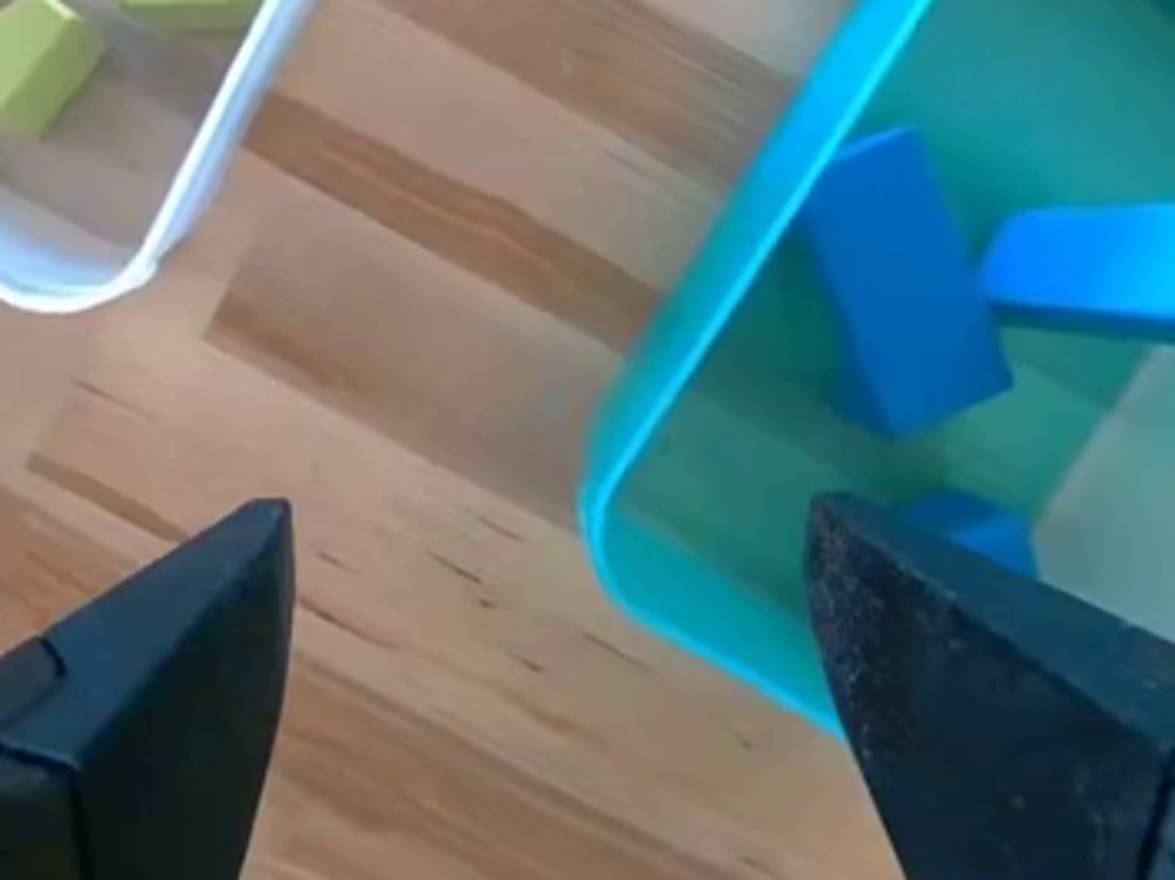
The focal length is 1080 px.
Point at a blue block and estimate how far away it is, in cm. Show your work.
Position in the image: (1163, 270)
Edge pixels: (1150, 207), (1150, 340)
Apparent span = 340 - 207 = 133 px
Real span ≈ 2.6 cm
Distance = focal length · real span / apparent span = 1080 · 2.6 / 133 = 21.1 cm
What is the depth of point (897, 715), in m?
0.09
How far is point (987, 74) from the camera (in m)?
0.26
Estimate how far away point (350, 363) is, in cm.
25.7
